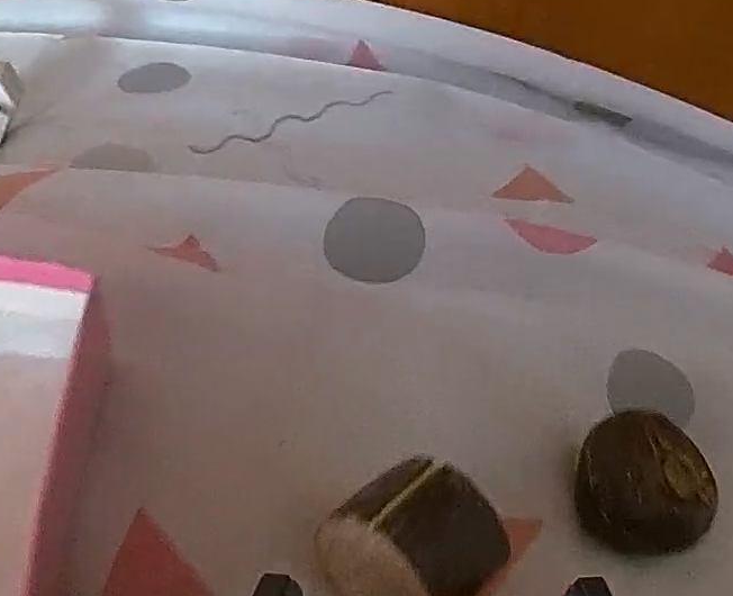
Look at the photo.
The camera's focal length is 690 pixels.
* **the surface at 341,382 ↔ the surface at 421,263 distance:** 4.9cm.
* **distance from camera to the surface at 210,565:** 14.6cm.
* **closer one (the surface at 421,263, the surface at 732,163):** The surface at 421,263.
